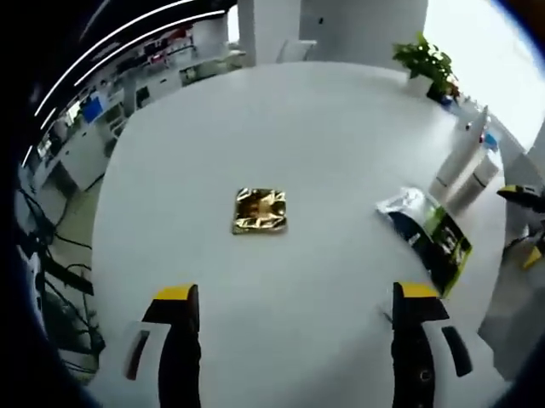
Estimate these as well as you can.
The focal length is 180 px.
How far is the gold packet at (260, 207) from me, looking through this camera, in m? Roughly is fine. 0.22 m
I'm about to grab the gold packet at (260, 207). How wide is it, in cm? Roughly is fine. 6 cm
